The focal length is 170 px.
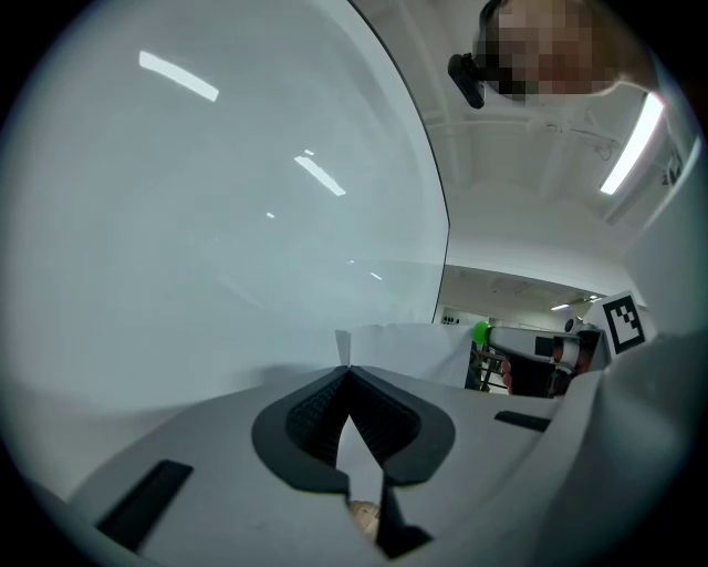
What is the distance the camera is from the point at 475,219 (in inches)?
95.87

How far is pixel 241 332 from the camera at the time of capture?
0.098 metres

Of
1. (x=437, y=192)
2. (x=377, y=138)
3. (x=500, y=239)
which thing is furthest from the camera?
(x=500, y=239)

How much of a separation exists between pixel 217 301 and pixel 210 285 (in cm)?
1.1

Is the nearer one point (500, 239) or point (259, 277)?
point (259, 277)

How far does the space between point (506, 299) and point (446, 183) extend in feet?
14.787

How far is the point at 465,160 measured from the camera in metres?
2.011

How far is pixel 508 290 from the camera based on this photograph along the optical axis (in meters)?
4.371

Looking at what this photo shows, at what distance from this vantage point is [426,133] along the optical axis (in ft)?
1.149

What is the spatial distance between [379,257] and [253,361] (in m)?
0.189

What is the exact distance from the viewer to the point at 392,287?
276 mm

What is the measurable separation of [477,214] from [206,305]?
3.467 metres

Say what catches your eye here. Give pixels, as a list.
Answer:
- sheet [398,351]

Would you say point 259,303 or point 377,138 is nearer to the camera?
point 259,303

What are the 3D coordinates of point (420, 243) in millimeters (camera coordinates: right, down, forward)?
(159, -93, 375)

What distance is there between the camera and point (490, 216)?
7.491 feet

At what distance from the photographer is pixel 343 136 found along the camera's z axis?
0.454 ft

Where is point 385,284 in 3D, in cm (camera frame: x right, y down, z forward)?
(4.9, 0.3, 25.5)
